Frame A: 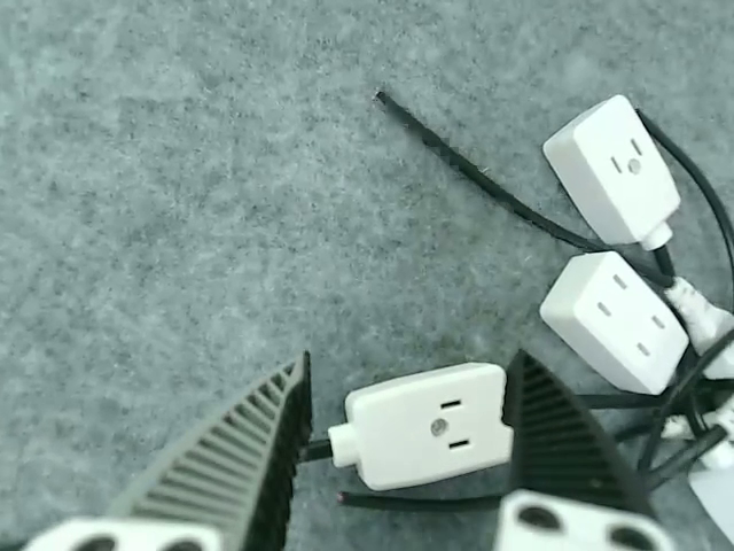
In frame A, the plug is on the right.
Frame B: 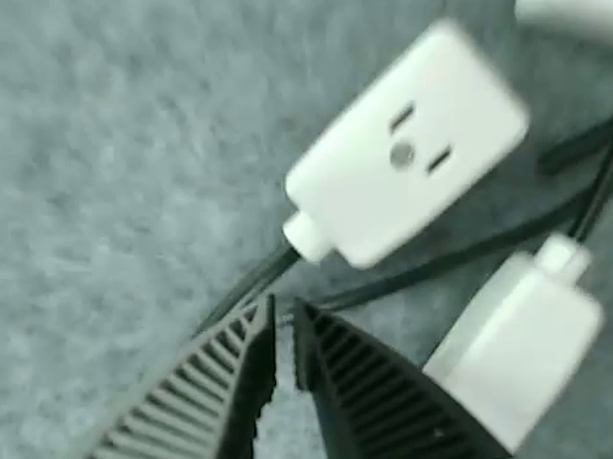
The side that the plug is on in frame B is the right.
